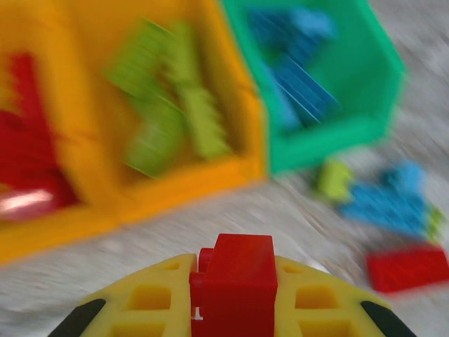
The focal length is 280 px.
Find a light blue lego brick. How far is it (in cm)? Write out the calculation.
Location: (395, 210)
Edges: (381, 226), (390, 189)
Apparent span = √((390 − 381)² + (226 − 189)²) = 38 px
Actual span ≈ 3.3 cm
Depth = focal length × actual span / apparent span = 280 × 3.3 / 38 = 24.3 cm
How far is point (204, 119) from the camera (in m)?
0.231
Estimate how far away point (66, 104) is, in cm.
17.7
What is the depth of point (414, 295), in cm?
24.7
